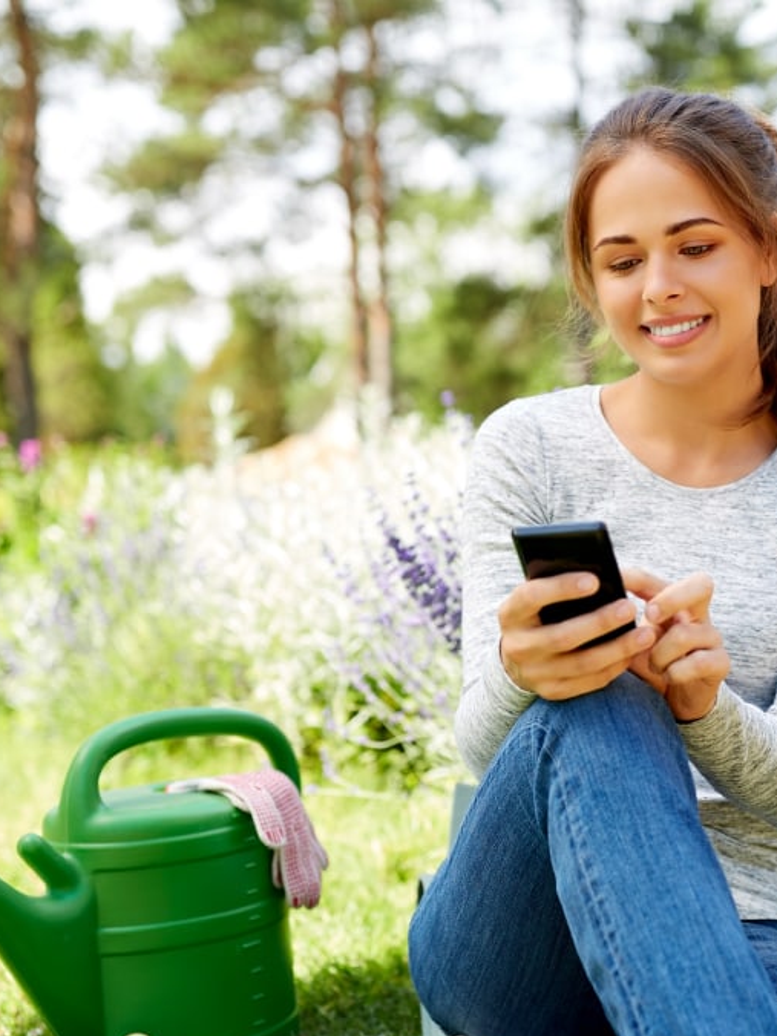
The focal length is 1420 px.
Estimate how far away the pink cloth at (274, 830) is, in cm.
211.1
